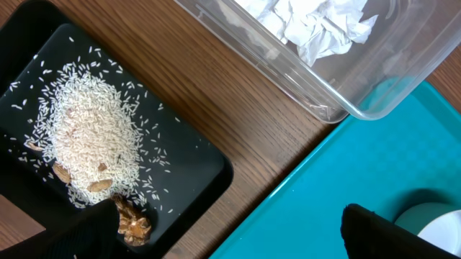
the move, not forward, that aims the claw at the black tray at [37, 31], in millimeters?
left 210 and up 58
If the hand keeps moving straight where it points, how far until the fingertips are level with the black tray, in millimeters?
201
